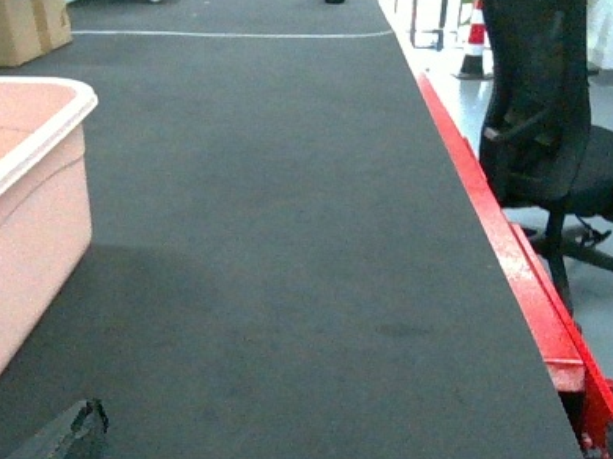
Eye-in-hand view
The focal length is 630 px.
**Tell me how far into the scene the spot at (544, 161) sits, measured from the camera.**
That's 173.1 cm.

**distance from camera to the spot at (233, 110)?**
Roughly 98.0 cm.

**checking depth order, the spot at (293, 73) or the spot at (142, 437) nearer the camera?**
Should be the spot at (142, 437).

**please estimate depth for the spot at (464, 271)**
Close to 56.5 cm.

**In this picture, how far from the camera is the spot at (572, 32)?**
About 145.2 cm from the camera.

